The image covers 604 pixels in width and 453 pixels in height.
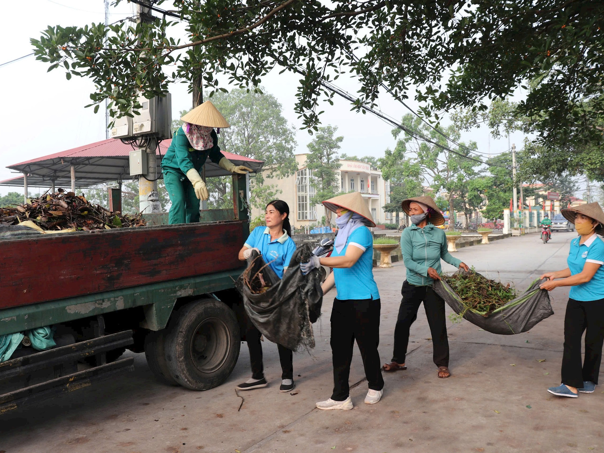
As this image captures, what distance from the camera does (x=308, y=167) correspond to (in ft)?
140

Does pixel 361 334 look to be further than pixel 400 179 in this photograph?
No

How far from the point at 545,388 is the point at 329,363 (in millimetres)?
2107

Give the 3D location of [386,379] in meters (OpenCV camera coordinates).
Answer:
(0.82, 1.49, 4.70)

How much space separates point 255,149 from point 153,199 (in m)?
27.4

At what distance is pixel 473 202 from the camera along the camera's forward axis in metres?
49.3

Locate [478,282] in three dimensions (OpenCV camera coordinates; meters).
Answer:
(1.78, 0.56, 4.86)

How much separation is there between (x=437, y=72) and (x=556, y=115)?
2.08m

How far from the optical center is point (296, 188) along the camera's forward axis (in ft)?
157

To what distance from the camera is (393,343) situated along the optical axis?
594cm

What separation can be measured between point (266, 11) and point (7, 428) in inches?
201

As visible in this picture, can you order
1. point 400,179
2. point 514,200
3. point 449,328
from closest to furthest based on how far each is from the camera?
point 449,328, point 514,200, point 400,179

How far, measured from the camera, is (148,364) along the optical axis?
189 inches

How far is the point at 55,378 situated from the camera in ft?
10.9

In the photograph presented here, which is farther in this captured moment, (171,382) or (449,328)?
(449,328)

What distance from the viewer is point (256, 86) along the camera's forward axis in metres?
6.57

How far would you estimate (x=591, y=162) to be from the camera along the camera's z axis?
1930cm

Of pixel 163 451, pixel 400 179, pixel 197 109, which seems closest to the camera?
pixel 163 451

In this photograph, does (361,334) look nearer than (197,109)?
Yes

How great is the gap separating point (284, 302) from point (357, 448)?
114 centimetres

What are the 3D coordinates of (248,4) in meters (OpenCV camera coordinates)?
(-0.63, -2.65, 5.76)

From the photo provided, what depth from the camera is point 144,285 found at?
3868 mm

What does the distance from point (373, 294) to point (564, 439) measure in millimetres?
1608
